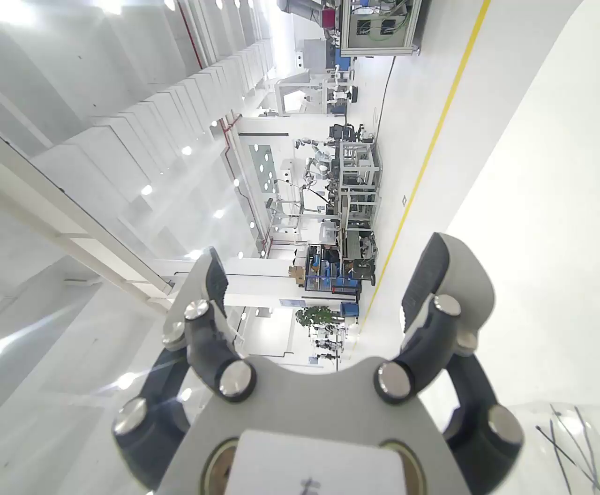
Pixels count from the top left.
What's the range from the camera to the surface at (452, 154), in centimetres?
From where the picture was taken, the surface at (452, 154) is about 177.1 centimetres away.
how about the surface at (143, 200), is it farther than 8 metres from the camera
no
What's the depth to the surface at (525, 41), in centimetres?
The surface at (525, 41) appears at a camera distance of 108.4 centimetres.
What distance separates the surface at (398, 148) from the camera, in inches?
The estimated depth of the surface at (398, 148) from the camera is 122.4 inches.
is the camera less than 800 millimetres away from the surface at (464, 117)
no
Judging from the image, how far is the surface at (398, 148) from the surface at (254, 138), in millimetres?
The Euclidean distance from the surface at (398, 148) to the surface at (254, 138) measures 4409 millimetres.
